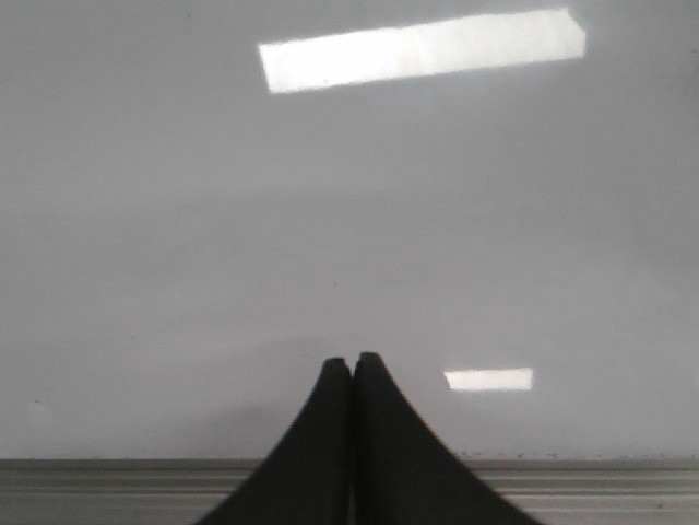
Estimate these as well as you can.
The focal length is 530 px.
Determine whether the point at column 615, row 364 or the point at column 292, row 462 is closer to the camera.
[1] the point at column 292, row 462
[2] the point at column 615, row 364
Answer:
[1]
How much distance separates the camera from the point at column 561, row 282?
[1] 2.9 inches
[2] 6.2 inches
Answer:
[2]
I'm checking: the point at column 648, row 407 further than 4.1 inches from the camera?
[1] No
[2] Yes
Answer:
[2]
